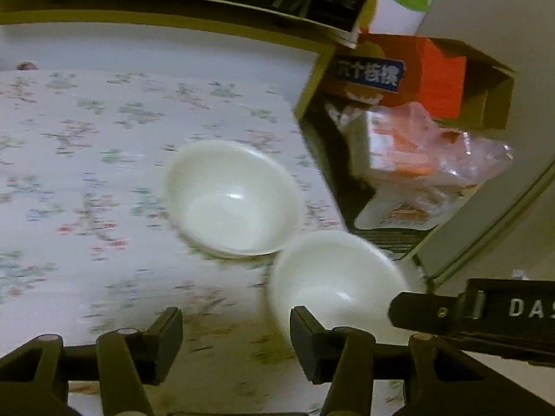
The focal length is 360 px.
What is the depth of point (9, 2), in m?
0.320
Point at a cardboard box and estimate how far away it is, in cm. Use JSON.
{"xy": [458, 90], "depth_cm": 45.1}
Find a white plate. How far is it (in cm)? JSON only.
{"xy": [229, 198], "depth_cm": 32.8}
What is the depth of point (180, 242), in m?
0.285
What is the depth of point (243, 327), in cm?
25.7
